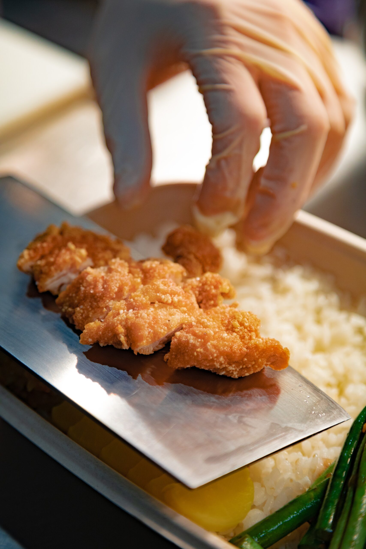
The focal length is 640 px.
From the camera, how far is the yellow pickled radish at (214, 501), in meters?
0.291 meters

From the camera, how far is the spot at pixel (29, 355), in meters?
0.299 meters

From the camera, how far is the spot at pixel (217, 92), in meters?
0.371 meters

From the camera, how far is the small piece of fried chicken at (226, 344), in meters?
0.293 meters

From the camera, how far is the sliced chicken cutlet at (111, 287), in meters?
0.312 meters

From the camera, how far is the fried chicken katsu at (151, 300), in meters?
0.308 meters

